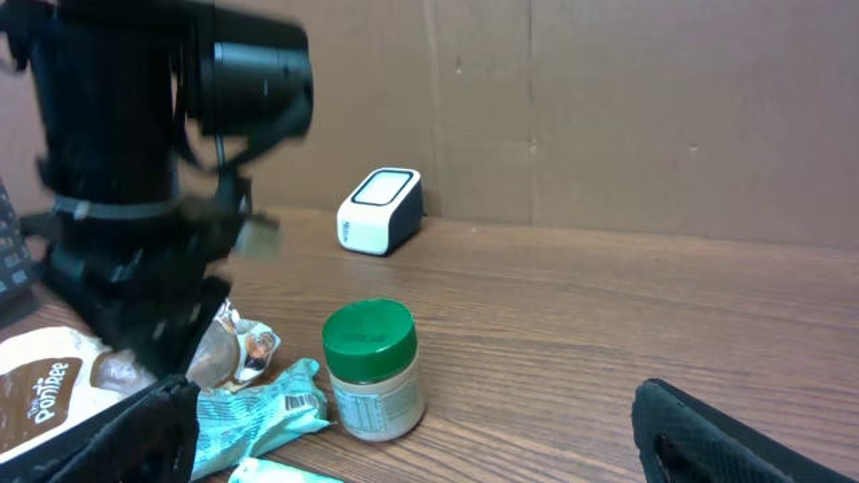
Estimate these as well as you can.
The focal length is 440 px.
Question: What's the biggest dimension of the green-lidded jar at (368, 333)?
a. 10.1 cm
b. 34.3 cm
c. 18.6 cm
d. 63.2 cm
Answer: a. 10.1 cm

